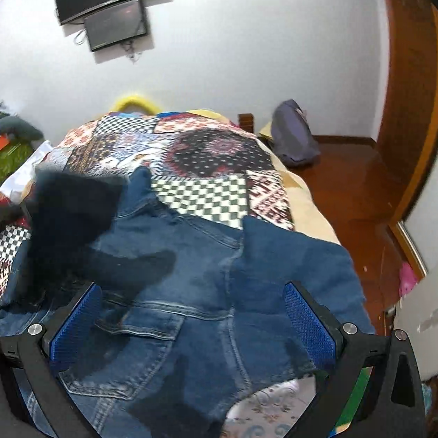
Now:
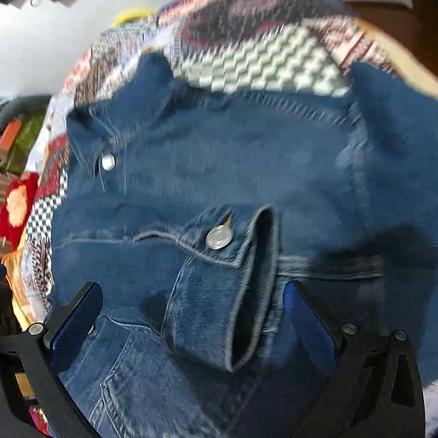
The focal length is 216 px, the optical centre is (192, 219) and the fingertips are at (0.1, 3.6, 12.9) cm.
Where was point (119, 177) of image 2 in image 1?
[95, 242]
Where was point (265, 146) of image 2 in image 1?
[189, 251]
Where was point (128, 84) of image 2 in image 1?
[122, 184]
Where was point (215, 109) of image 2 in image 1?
[169, 221]
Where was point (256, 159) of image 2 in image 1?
[181, 257]
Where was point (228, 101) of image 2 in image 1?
[177, 220]
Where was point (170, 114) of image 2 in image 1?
[141, 214]
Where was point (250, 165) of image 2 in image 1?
[177, 259]
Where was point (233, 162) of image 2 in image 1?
[167, 255]
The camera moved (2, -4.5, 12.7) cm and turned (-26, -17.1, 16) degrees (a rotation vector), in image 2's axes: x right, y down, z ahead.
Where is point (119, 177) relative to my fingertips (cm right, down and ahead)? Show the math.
Match in image 1: (95, 242)
Lens distortion: too large to triangulate
Depth by eye ~ 24.0 cm
Right of the camera ~ -8.5 cm
Down from the camera ~ -4.9 cm
From the fingertips = (right, down, depth) - fingertips = (-8.5, -4.9, 24.0) - (0.1, 3.6, 12.9) = (-8.6, -8.5, 11.1) cm
Would the fingertips close on that exact spot? no
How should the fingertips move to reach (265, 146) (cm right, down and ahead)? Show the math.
Match in image 1: (189, 251)
Lens distortion: too large to triangulate
Depth by eye ~ 15.7 cm
Right of the camera ~ 5.8 cm
Down from the camera ~ -5.8 cm
From the fingertips = (right, down, depth) - fingertips = (5.8, -5.8, 15.7) - (0.1, 3.6, 12.9) = (5.7, -9.4, 2.8) cm
Would the fingertips close on that exact spot? no
